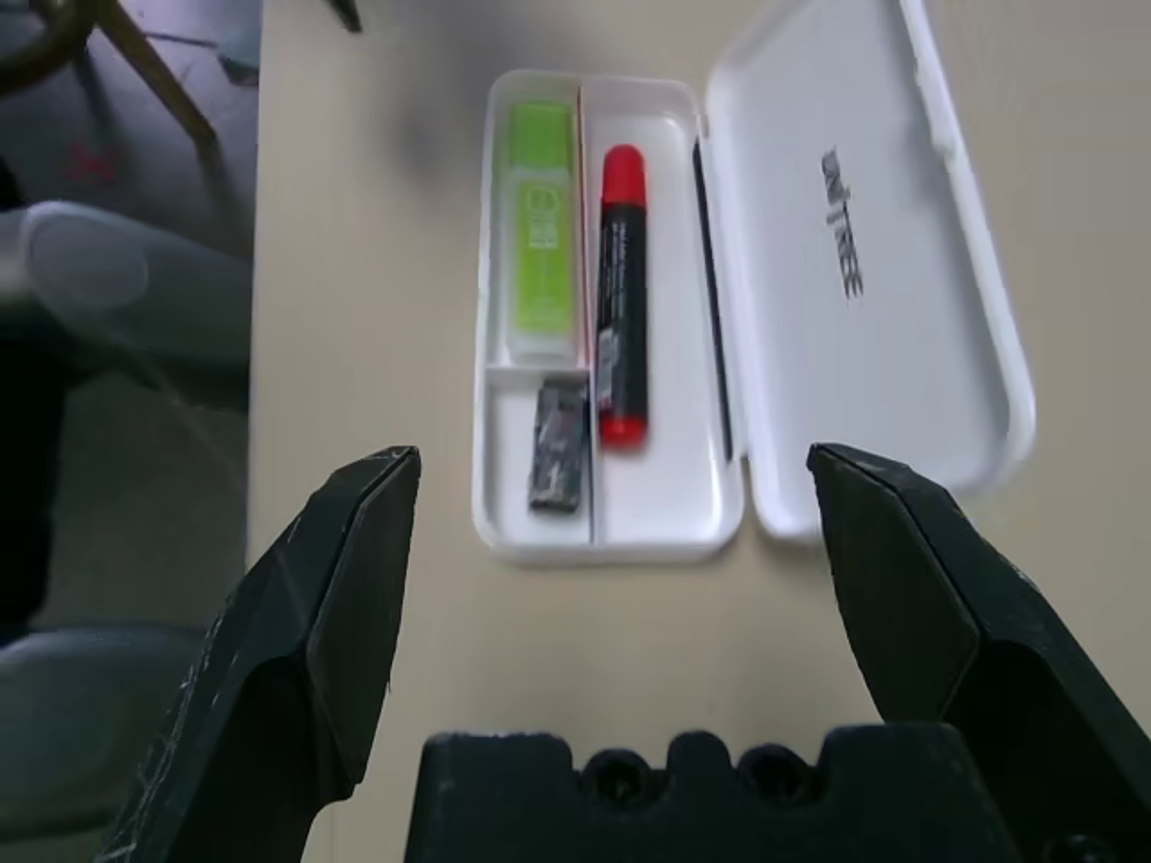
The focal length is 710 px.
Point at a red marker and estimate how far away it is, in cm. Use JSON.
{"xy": [621, 297], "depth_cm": 25.5}
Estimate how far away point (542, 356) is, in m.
0.255
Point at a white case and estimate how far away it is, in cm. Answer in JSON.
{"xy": [621, 511], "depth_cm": 23.7}
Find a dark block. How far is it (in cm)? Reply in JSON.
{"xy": [560, 448], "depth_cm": 24.1}
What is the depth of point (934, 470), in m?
0.188
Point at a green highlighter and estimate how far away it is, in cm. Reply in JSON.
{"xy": [538, 220], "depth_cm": 27.0}
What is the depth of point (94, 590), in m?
0.871
